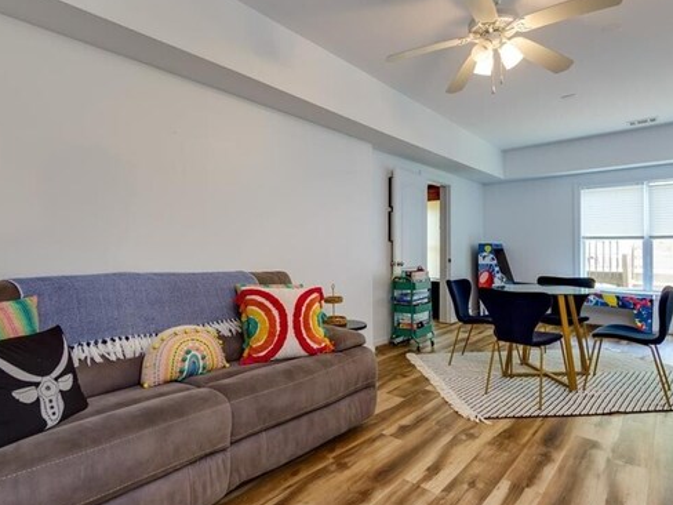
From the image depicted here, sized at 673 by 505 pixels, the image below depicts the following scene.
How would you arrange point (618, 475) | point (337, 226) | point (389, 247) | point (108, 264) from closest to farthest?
point (618, 475) → point (108, 264) → point (337, 226) → point (389, 247)

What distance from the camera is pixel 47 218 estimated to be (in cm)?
225

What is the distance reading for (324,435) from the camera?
2306mm

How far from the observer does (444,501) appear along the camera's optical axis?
1.90m

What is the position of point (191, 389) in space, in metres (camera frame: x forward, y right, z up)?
(1.92, -0.66, -0.62)

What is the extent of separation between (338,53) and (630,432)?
11.0 feet

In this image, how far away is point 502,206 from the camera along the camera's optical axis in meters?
6.92

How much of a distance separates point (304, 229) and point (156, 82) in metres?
1.58

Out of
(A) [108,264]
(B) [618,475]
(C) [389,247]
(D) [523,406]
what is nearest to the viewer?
(B) [618,475]

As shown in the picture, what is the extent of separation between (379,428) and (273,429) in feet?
2.83

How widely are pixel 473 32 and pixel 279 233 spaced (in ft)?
6.56

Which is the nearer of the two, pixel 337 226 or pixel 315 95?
pixel 315 95

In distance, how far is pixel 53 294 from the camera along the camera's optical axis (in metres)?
2.01

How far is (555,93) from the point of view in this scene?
408 centimetres

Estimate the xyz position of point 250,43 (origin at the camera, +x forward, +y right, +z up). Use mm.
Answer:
(2771, -573, 1395)

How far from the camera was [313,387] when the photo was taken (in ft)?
7.22

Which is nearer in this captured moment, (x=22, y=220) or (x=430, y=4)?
(x=22, y=220)

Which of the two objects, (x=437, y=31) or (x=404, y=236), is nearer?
(x=437, y=31)

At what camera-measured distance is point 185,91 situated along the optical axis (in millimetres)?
2808

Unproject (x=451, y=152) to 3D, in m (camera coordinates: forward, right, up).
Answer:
(5.08, 1.42, 1.23)

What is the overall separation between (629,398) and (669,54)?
8.90 ft

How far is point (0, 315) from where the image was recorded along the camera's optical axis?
1726 millimetres

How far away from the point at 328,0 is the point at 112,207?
186 cm
